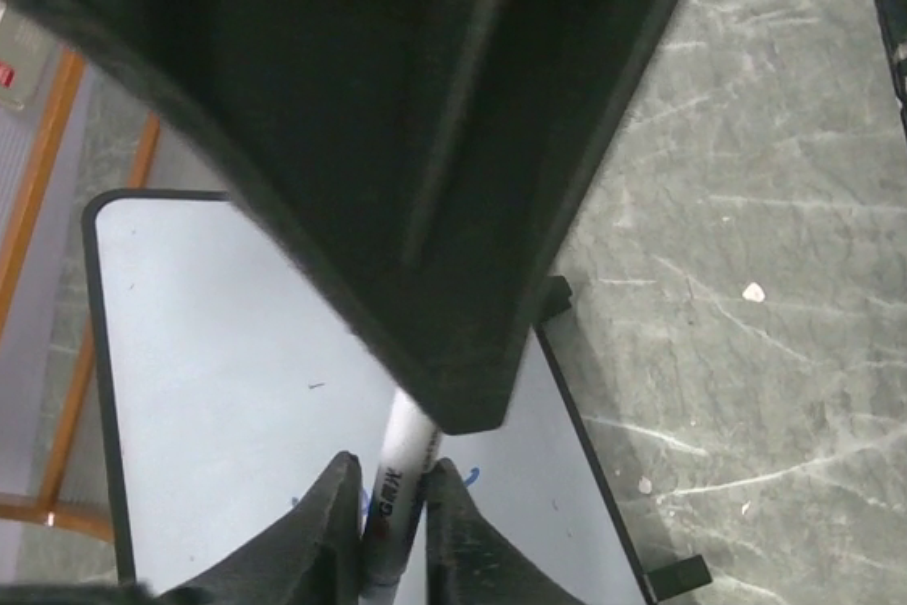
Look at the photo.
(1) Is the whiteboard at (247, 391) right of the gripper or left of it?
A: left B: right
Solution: A
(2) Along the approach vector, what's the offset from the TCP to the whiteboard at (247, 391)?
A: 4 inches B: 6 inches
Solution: A
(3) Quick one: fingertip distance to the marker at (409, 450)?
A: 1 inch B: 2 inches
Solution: A
